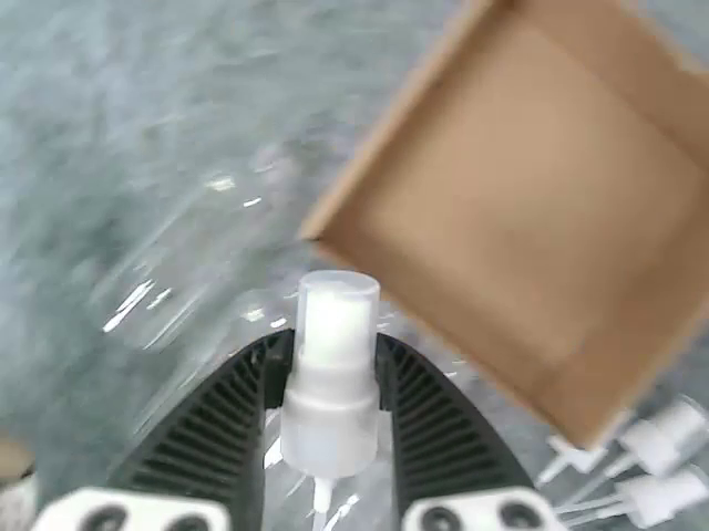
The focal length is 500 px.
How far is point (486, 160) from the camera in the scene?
10.17 inches

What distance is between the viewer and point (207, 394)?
10.3 cm

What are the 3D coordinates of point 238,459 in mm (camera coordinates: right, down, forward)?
(-22, 34, 89)

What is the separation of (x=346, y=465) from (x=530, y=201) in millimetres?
184

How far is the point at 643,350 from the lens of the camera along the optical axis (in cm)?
23.3

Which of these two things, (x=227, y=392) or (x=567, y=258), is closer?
(x=227, y=392)

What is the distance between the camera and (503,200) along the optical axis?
0.260 m

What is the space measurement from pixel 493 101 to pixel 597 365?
14.3 cm

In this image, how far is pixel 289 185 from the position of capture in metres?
0.256

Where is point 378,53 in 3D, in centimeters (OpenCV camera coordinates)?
(0.7, -10.7, 25.1)

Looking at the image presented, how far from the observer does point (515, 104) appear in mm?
257

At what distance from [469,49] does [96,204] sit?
0.202 m

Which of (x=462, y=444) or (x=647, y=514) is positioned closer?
(x=462, y=444)

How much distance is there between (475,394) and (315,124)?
0.164 metres

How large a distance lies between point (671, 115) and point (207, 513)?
0.270 metres

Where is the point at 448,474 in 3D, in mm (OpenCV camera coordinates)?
(14, 36, 86)

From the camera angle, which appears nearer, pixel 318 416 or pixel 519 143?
pixel 318 416

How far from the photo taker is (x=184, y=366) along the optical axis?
0.857ft

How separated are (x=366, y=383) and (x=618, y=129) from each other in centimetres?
21.2

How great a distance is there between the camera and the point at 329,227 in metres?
0.262

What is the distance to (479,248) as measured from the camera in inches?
10.31
